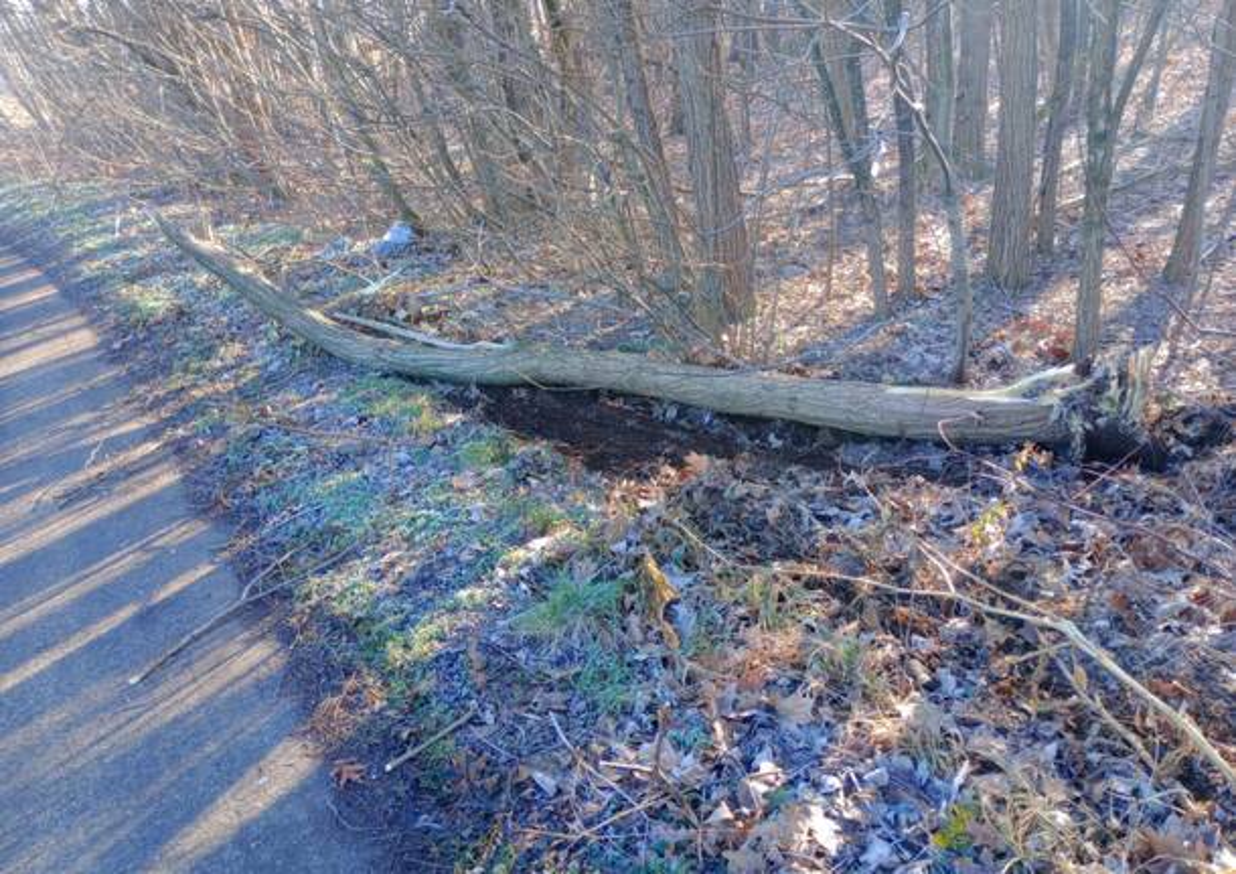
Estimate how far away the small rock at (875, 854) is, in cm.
295.7
